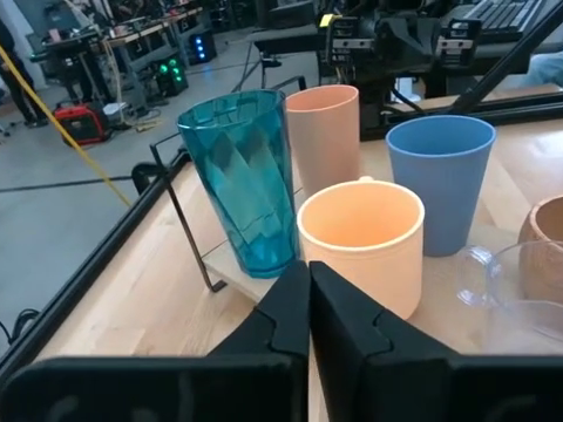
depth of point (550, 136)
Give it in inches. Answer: 22.7 inches
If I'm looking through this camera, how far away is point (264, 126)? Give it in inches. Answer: 11.0 inches
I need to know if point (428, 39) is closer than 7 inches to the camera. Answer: No
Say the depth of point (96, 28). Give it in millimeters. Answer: 3810 millimeters
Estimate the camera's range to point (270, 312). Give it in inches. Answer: 2.9 inches
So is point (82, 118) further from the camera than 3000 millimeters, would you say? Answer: Yes
